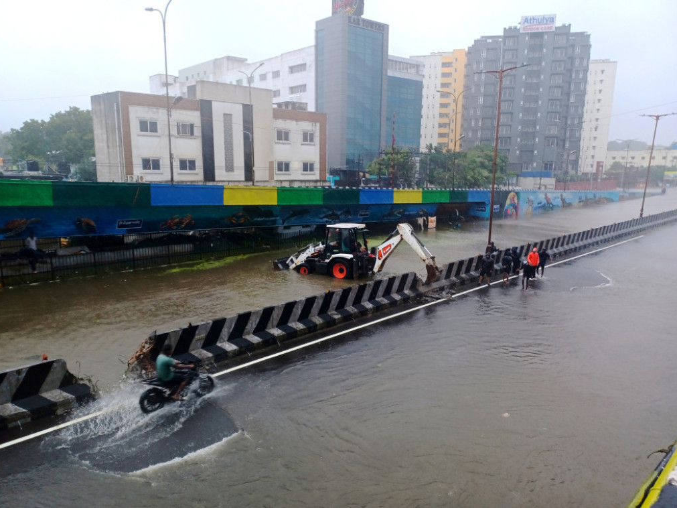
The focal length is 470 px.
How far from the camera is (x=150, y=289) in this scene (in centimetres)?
1878

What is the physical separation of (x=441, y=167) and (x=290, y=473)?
60.4 metres

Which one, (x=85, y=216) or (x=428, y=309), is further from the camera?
(x=85, y=216)

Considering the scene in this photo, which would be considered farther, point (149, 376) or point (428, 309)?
point (428, 309)

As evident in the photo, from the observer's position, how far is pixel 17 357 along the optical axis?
38.3ft

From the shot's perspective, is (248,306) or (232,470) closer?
(232,470)

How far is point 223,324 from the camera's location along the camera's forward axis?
11792mm

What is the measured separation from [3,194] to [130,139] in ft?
82.7

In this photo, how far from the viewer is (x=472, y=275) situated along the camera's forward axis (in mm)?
21165

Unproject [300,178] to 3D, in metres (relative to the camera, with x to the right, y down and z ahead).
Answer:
(-4.45, -8.79, 54.55)

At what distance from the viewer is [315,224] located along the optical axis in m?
32.2

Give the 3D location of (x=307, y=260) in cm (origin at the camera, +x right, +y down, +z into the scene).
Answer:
(-144, 30, 2196)

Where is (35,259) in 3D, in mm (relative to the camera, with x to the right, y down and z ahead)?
(-12743, 240, 19735)

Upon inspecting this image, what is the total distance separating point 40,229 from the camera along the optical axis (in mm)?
20188

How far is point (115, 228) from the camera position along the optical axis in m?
22.4

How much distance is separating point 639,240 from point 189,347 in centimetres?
3751

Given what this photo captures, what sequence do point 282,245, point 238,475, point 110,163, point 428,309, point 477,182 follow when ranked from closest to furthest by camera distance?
point 238,475, point 428,309, point 282,245, point 110,163, point 477,182

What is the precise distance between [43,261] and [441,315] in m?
16.7

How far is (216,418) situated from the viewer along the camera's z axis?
865 centimetres

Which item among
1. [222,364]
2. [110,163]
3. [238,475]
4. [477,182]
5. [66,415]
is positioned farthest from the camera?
[477,182]

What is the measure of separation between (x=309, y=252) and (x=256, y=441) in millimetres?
14576

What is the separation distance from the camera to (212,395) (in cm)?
958

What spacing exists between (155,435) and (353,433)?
3420 millimetres
